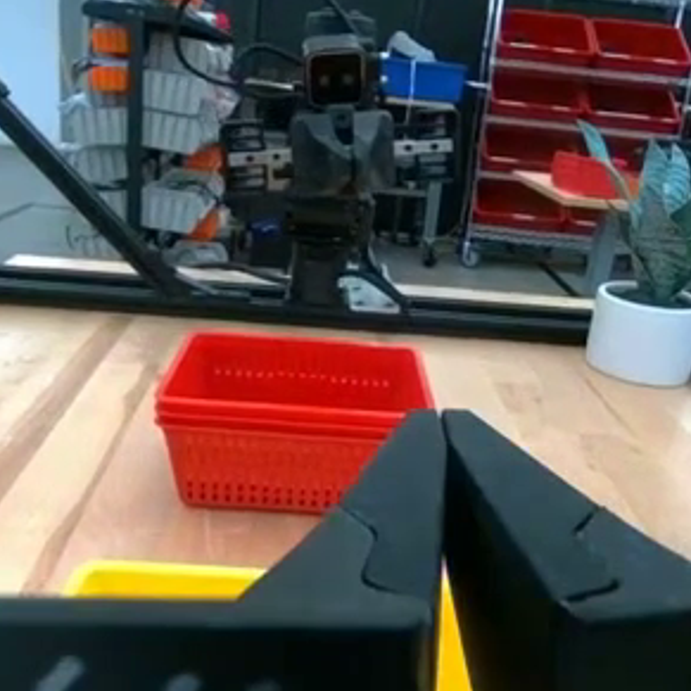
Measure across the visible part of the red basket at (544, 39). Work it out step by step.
True span ≈ 50.0 cm
Edges: (501, 32), (593, 41)
Apparent span = √((593 - 501)² + (41 - 32)²) = 92 px
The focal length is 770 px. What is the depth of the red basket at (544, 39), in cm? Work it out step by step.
Distance from the camera = focal length · true span / apparent span = 770 · 50.0 / 92 = 418.5 cm
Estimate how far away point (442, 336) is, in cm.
76.3
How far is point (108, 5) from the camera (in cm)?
248.8
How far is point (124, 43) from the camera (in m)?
2.550
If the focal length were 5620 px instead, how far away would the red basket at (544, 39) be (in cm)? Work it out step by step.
Distance from the camera = focal length · true span / apparent span = 5620 · 50.0 / 92 = 3054.3 cm
